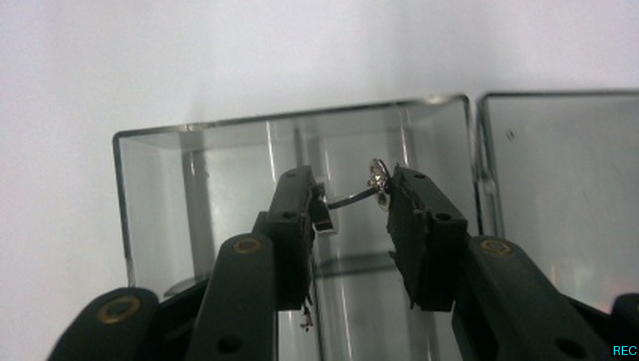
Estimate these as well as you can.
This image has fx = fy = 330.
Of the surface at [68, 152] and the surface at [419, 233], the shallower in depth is the surface at [419, 233].
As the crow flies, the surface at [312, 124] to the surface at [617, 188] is 0.152 m.
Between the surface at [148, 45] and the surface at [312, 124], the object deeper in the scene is the surface at [148, 45].
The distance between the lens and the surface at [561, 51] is 0.160 m.
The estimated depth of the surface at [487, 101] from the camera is 0.152 m.
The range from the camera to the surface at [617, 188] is 0.157 m.
